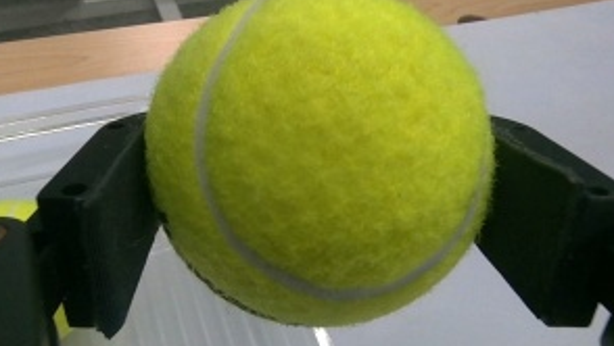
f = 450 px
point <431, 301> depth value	25.5 cm.
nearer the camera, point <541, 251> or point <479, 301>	Point <541, 251>.
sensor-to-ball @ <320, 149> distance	7.4 cm.
